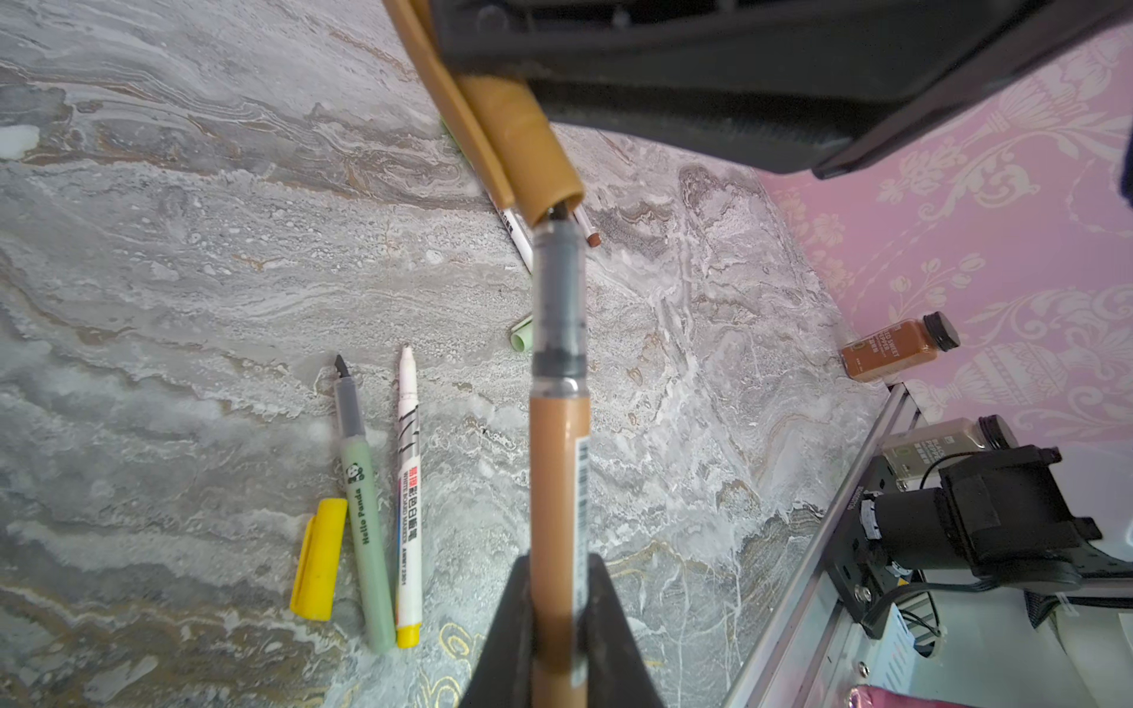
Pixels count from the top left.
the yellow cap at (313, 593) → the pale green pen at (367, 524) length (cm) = 2.8
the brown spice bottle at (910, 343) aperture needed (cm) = 5.0
